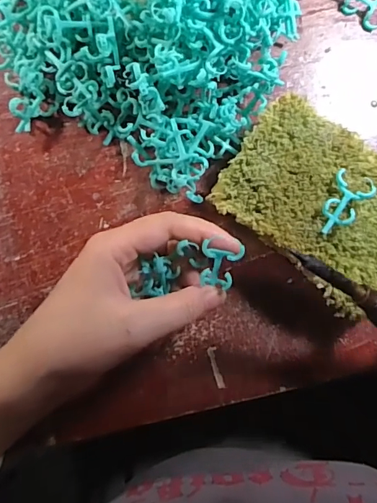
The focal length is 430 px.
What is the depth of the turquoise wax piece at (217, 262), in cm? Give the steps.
Edges: (209, 239), (209, 286)
Real size ≈ 2.8 cm
Apparent size = 286 - 239 = 47 px
Depth = focal length · real size / apparent size = 430 · 2.8 / 47 = 25.6 cm
